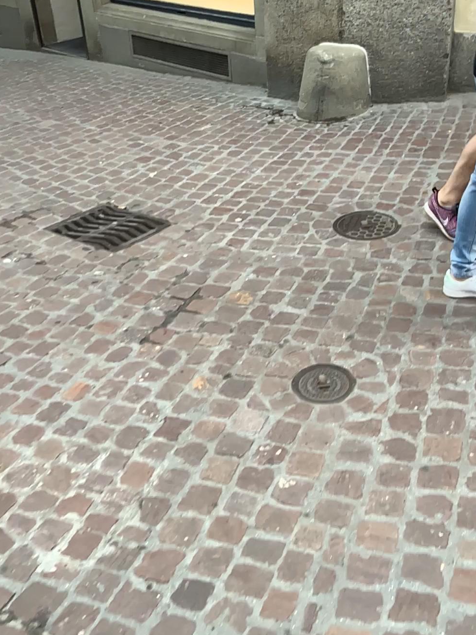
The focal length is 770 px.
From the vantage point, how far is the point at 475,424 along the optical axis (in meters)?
2.22

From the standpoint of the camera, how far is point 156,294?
309 centimetres

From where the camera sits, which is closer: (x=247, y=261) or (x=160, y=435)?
(x=160, y=435)

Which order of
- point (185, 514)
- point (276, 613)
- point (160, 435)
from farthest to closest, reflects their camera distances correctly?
point (160, 435)
point (185, 514)
point (276, 613)

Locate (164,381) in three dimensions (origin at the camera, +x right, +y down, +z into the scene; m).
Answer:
(-0.24, 0.21, 2.59)

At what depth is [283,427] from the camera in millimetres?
2312

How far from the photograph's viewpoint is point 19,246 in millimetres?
3606

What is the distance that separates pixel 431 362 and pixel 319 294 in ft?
1.97

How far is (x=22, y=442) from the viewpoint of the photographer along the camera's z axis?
238 centimetres

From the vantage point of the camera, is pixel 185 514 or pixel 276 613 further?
pixel 185 514

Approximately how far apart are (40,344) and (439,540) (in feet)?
5.26

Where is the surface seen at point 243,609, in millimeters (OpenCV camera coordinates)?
(14, 653, 1782)

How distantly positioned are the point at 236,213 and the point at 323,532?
6.61 feet

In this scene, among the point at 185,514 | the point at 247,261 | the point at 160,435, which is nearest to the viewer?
the point at 185,514

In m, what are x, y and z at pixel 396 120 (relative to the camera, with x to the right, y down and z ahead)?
(0.94, -1.18, 4.50)

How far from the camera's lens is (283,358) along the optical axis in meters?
2.62

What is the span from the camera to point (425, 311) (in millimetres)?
2742

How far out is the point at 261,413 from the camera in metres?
2.38

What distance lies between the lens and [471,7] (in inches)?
177

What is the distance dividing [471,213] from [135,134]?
2769mm

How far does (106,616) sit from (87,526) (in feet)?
0.99

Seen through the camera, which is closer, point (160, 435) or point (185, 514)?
point (185, 514)

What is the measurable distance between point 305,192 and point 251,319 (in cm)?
116
